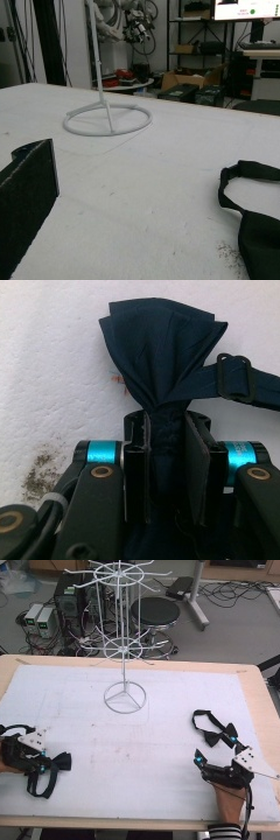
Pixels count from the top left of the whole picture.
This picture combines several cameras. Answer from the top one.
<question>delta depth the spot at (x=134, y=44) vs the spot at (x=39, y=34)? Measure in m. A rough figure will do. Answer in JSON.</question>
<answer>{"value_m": 2.1}</answer>
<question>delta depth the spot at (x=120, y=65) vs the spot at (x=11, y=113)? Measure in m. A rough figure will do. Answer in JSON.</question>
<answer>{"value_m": 2.9}</answer>
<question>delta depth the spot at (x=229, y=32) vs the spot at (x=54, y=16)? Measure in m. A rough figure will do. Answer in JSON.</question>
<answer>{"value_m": 1.5}</answer>
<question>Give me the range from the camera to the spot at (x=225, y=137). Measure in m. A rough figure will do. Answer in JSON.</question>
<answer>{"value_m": 0.3}</answer>
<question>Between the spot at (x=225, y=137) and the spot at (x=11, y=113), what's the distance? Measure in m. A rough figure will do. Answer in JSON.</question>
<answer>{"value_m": 0.4}</answer>
